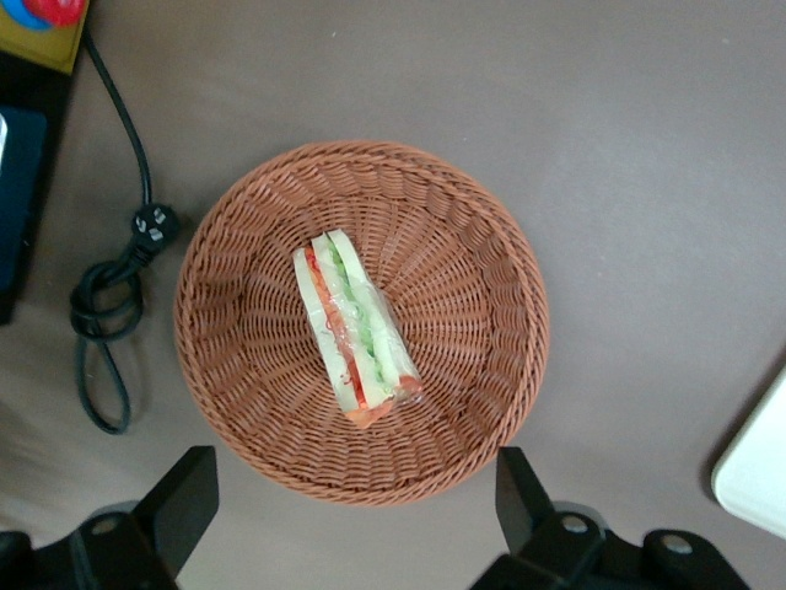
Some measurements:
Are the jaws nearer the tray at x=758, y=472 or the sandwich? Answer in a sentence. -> Comparing the tray with the sandwich, the fingertips are nearer to the sandwich.
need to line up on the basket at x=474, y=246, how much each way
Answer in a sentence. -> Getting the TCP in line with the basket takes 7.6 centimetres to the right and 5.9 centimetres up.
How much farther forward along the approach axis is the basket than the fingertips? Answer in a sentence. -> Ignoring sideways offset, the basket is ahead of the fingertips along the approach axis by 23.0 centimetres.
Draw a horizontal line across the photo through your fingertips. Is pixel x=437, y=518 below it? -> Yes.
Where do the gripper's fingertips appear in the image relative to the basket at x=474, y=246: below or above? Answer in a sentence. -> The gripper's fingertips appear below the basket at x=474, y=246 in the image.
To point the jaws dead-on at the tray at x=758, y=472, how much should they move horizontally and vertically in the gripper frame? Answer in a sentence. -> To center the tray at x=758, y=472 on the tool axis, the gripper moves 33.7 centimetres to the right and 14.2 centimetres down.
